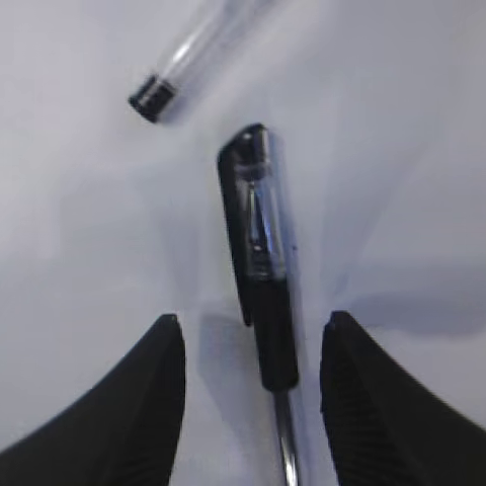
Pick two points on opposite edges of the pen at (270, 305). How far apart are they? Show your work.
Actual size ≈ 1.2 cm
Edges: (242, 309), (289, 303)
Size in pixels = sqrt((289 - 242)^2 + (309 - 303)^2) = 47 px
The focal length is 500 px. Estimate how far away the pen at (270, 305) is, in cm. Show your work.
Depth = focal length * actual size / size in pixels = 500 * 1.2 / 47 = 12.8 cm
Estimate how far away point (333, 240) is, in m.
0.129
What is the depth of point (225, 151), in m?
0.117
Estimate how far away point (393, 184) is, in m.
0.126
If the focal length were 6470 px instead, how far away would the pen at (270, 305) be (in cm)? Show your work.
Depth = focal length * actual size / size in pixels = 6470 * 1.2 / 47 = 165.2 cm
